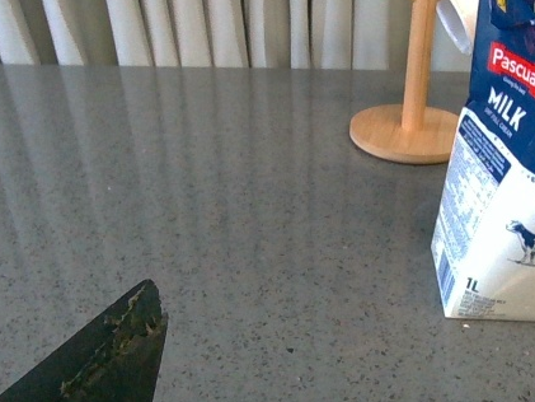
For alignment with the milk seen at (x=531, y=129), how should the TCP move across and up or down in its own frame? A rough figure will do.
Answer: Right 9 cm and down 3 cm.
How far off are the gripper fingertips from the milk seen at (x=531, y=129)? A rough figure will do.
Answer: Roughly 17 cm.
